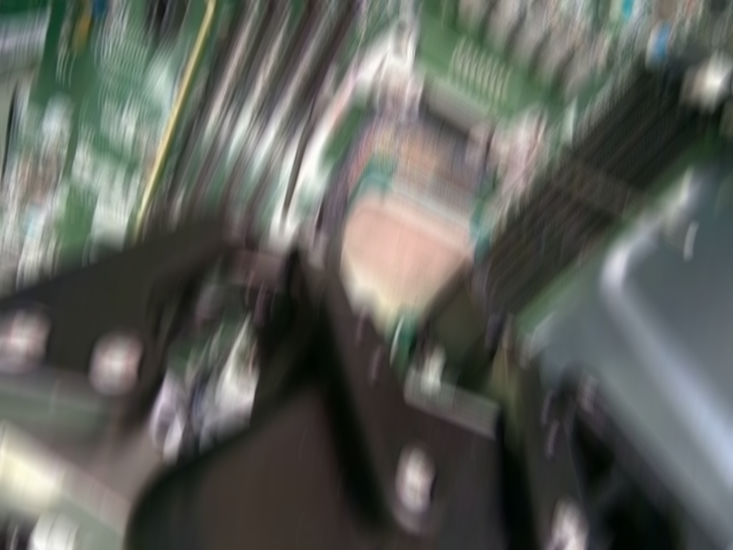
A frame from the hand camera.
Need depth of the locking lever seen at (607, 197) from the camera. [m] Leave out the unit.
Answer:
0.123
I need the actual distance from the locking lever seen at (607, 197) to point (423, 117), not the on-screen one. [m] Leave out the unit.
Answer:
0.066
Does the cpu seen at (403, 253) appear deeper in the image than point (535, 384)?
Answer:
Yes.
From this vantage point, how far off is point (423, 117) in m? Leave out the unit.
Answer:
0.157
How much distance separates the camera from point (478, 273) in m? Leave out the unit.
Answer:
0.151
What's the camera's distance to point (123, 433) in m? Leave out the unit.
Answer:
0.060
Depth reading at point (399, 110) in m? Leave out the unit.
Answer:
0.156
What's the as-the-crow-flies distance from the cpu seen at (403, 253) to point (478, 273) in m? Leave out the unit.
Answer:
0.026
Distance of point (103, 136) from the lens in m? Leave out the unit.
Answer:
0.165
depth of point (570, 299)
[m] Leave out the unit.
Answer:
0.199
